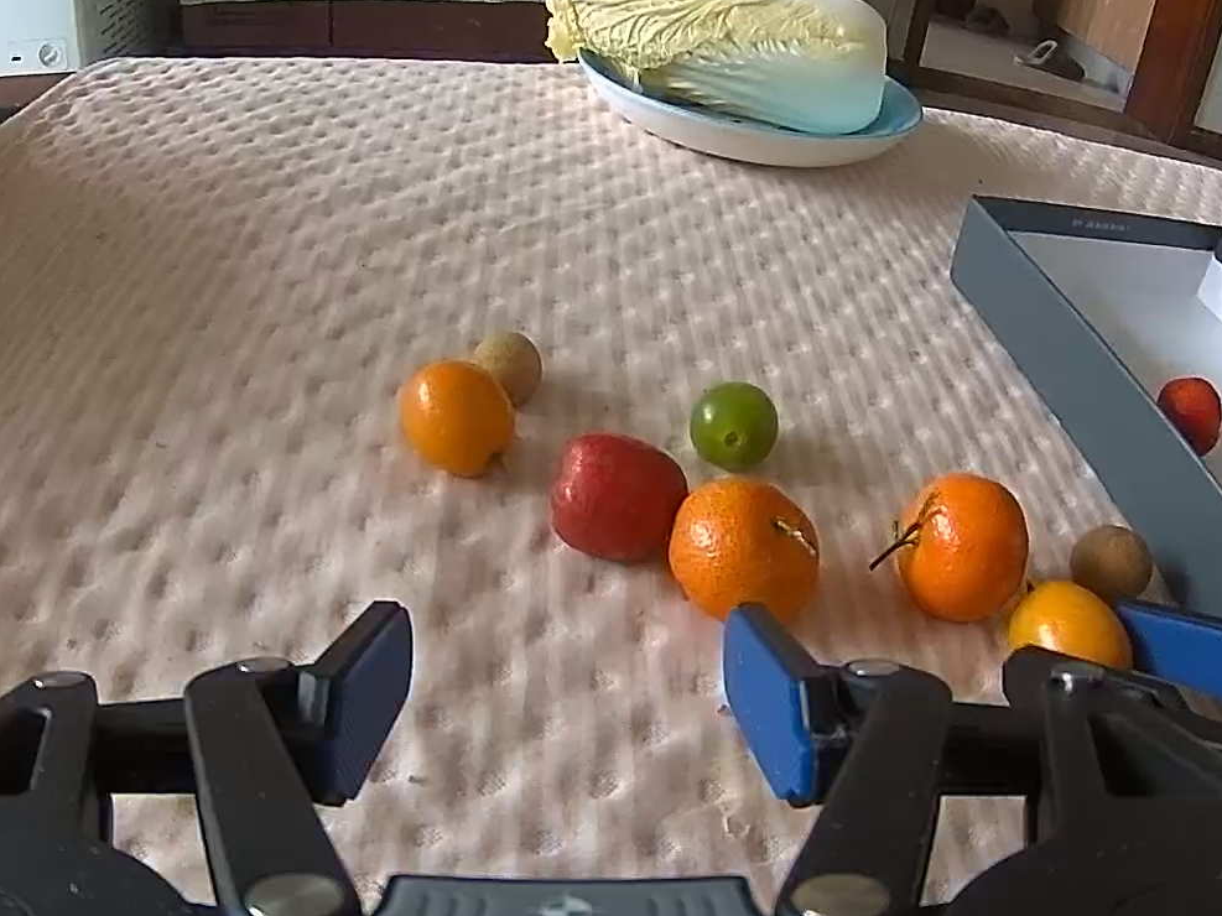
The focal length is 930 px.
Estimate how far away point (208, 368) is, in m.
0.295
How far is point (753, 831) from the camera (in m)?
0.186
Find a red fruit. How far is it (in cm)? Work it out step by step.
Position in the image: (617, 494)
Opposite edges: (556, 478), (674, 517)
Span in pixels = √((674 - 556)² + (517 - 478)²) = 124 px
Physical span ≈ 3.2 cm
Distance from the camera = focal length × physical span / span in pixels = 930 × 3.2 / 124 = 24.0 cm
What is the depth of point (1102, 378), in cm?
28.4
